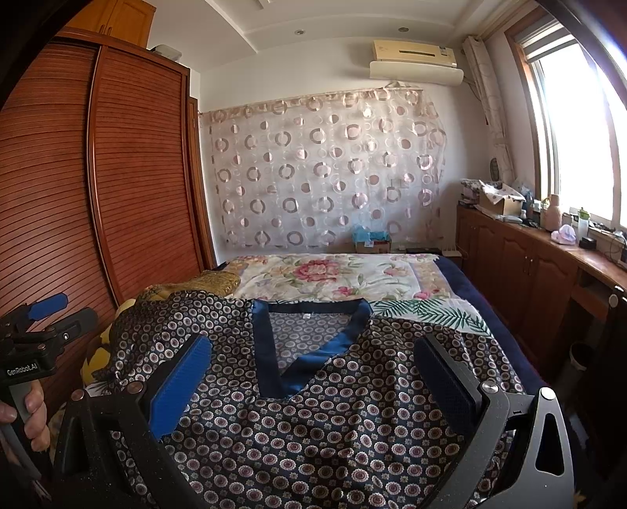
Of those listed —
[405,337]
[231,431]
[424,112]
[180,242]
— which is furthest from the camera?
[424,112]

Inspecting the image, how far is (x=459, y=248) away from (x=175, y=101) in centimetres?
242.8

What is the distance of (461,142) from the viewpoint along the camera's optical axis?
65.79 inches

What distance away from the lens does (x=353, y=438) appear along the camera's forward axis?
0.663 feet

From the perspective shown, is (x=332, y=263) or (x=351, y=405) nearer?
(x=351, y=405)

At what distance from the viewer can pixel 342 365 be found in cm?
31.8

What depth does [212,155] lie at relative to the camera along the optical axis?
2.050 metres

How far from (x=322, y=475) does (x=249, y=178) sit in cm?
224.2

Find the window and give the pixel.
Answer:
(572, 129)

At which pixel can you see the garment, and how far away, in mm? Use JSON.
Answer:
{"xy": [333, 423], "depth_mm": 228}

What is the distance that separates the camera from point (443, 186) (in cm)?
184.0

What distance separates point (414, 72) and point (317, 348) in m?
2.183

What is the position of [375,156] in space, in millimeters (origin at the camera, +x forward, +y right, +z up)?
(1856, 522, 936)

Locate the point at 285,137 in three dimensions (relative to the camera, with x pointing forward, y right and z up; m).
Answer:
(1.909, -0.236, 1.132)

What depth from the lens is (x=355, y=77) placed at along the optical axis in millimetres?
1626

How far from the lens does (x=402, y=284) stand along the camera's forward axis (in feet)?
3.566

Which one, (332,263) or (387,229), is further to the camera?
(387,229)

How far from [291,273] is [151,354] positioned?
3.263 feet

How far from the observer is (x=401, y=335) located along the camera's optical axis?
13.70 inches
